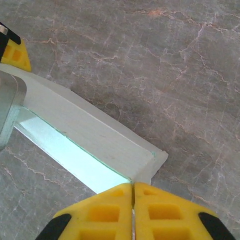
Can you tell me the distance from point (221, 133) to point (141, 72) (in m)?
0.114

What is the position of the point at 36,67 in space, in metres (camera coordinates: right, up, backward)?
(-0.120, 0.076, -0.288)

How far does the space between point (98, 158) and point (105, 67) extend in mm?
176

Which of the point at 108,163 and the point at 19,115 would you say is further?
the point at 19,115

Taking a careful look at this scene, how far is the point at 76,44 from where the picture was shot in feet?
0.886

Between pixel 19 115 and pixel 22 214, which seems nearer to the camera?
pixel 19 115

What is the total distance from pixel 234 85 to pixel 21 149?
28.2 centimetres

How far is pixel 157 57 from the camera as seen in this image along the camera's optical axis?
23.2 centimetres

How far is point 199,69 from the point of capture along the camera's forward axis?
215mm

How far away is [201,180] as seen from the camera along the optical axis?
202 millimetres

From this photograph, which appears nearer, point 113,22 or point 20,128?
point 20,128

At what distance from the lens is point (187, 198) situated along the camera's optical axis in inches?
8.07

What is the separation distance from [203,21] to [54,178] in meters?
0.266

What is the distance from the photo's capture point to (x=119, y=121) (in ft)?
0.783

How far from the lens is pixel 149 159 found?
0.112 m

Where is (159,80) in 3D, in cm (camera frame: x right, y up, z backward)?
(4.7, 4.7, -22.8)

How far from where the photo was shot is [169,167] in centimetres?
21.4
